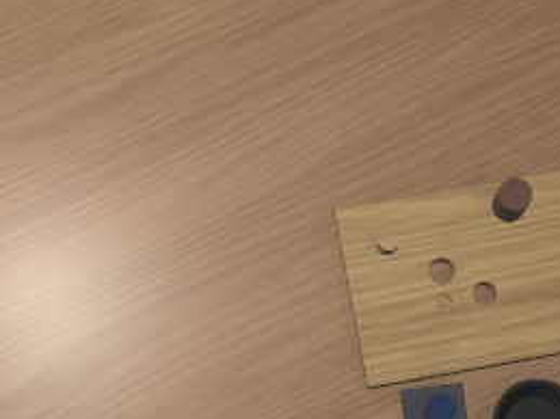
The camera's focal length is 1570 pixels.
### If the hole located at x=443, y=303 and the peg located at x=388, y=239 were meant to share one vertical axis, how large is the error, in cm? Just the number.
6.1

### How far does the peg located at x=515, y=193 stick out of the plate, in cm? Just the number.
3.8

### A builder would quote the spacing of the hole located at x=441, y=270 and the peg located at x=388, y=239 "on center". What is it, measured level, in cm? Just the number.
4.5

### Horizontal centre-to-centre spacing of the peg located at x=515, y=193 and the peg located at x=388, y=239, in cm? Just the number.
9.7

